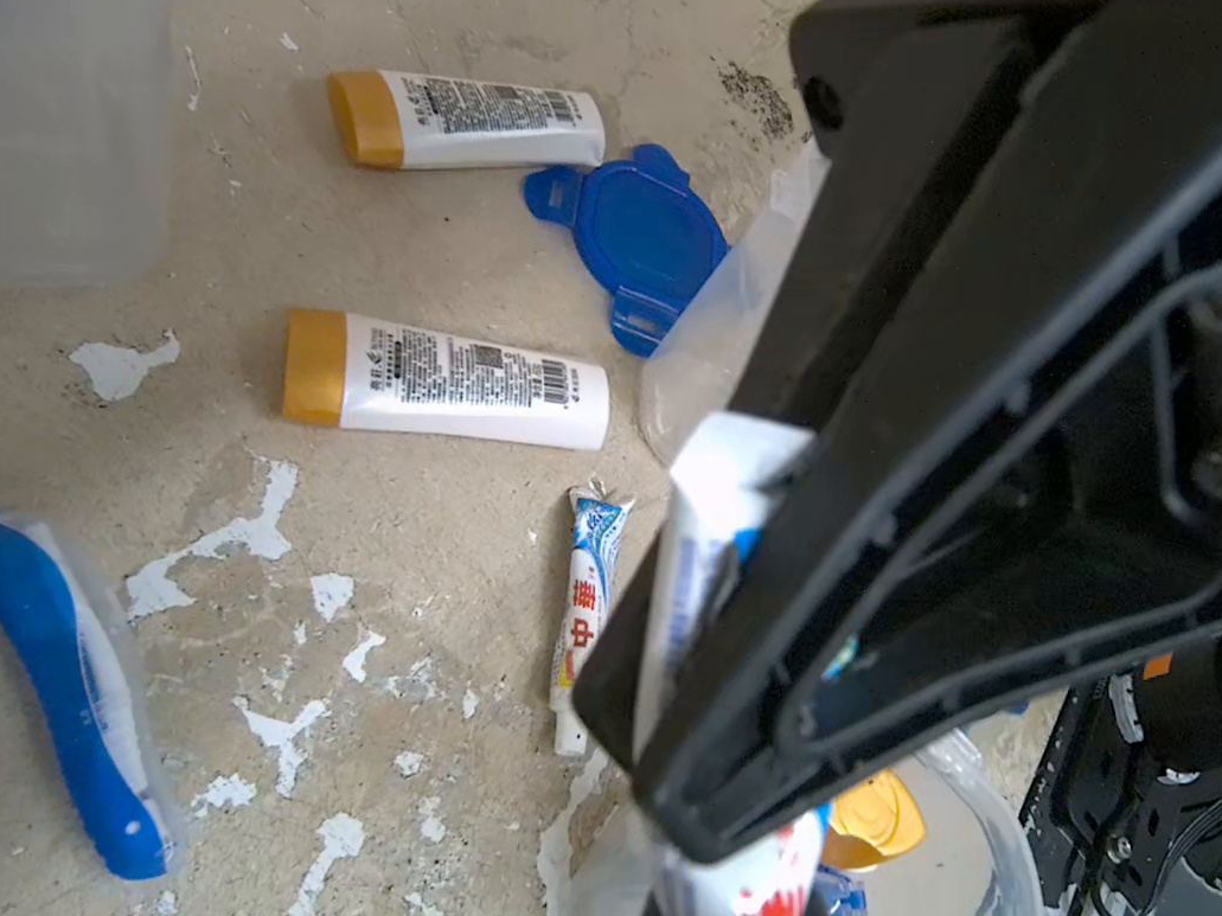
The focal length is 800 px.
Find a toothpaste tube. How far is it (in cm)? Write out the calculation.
Pixel: (37, 587)
Edge pixels: (5, 514), (170, 860)
Apparent size = √((170 - 5)² + (860 - 514)²) = 383 px
True size ≈ 10.1 cm
Depth = focal length × true size / apparent size = 800 × 10.1 / 383 = 21.1 cm
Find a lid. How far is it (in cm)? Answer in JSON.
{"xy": [653, 245], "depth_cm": 40.5}
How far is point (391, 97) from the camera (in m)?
0.332
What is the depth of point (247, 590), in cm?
26.0
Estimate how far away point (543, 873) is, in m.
0.275
